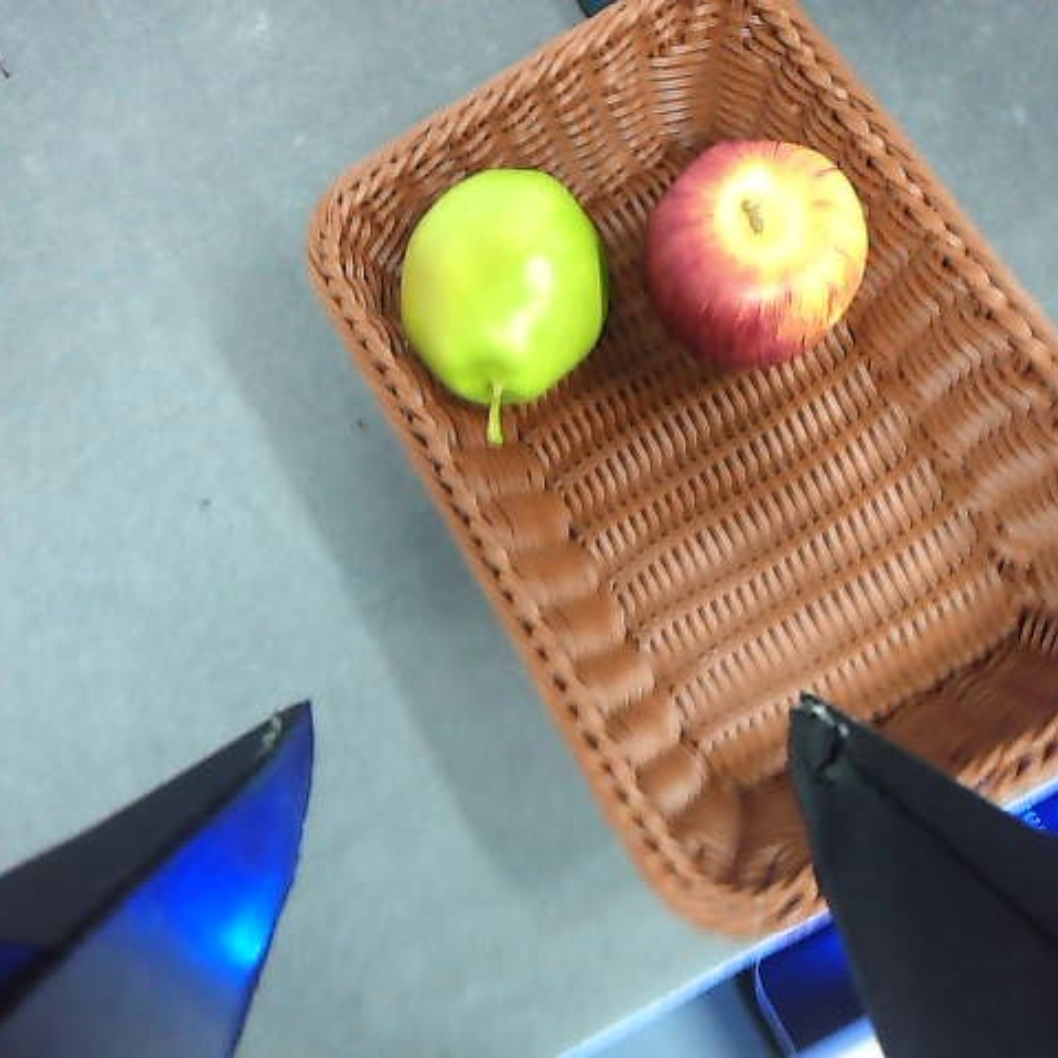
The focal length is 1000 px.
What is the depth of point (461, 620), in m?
0.393
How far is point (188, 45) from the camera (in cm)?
47.0
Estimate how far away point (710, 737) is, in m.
0.359
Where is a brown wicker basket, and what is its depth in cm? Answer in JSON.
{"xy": [918, 523], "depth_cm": 36.4}
